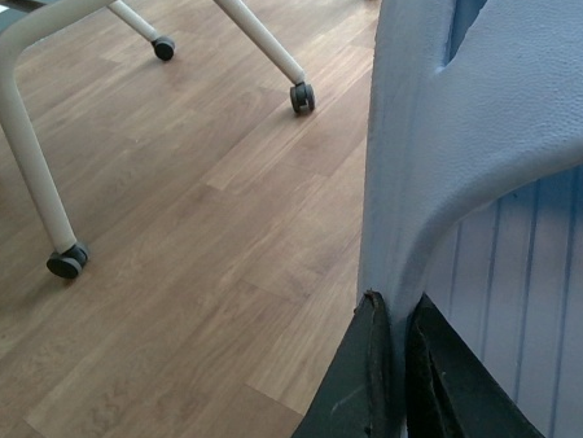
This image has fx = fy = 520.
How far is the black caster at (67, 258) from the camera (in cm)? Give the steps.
Physical size ≈ 6.2 cm
Edge pixels: (58, 276), (77, 242)
Size in the image = sqrt((77 - 58)^2 + (276 - 242)^2) = 39 px
Distance = focal length * physical size / size in the image = 520 * 6.2 / 39 = 82.7 cm
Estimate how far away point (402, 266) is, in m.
0.09
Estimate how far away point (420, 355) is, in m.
0.08
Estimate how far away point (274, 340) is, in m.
0.67
